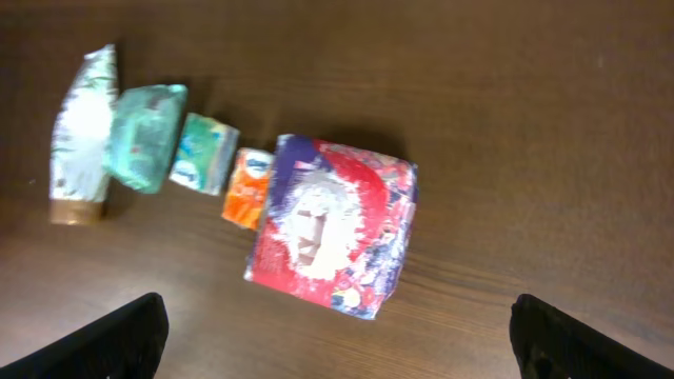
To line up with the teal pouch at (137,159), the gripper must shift left.
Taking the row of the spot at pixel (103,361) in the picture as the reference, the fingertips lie above it.
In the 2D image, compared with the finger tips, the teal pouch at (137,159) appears higher.
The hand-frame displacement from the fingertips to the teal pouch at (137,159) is 0.206 m to the left, 0.048 m down and 0.260 m forward.
